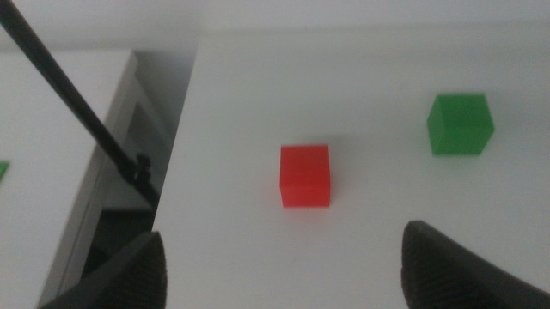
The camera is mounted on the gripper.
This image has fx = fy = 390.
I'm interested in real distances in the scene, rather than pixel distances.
[INFO] spatial distance the spot at pixel (351, 74) to the spot at pixel (489, 264): 465 millimeters
[INFO] the spot at pixel (351, 74) camera depth: 530 millimeters
[INFO] additional distance the spot at pixel (525, 115) beyond the spot at pixel (489, 264): 373 millimeters
[INFO] viewer distance to the spot at pixel (514, 157): 433 millimeters
[INFO] the spot at pixel (276, 289) to the spot at pixel (538, 202) dist: 283 millimeters
[INFO] the spot at pixel (538, 202) camera range: 402 millimeters
[INFO] camera range to the spot at pixel (314, 101): 510 millimeters
[INFO] measured depth of the spot at pixel (276, 289): 385 millimeters
